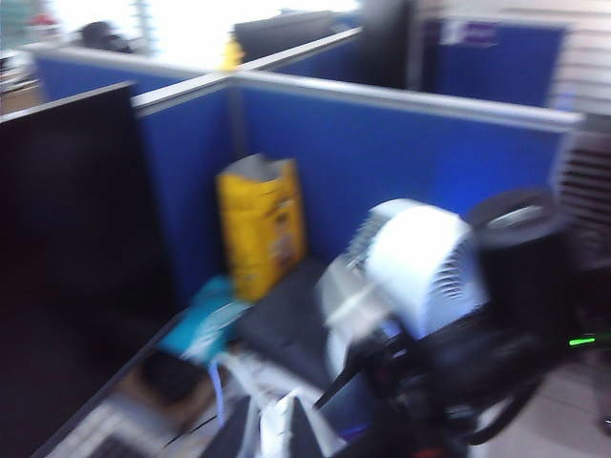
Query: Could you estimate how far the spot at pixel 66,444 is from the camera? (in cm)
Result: Approx. 62.0 cm.
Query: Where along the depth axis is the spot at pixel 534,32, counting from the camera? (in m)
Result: Approx. 1.554 m.
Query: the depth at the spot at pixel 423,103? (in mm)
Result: Approx. 707 mm.
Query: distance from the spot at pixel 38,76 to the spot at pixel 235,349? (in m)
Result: Approx. 0.966 m.
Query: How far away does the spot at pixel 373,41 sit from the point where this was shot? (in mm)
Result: Approx. 868 mm.
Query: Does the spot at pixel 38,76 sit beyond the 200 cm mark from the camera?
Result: No.
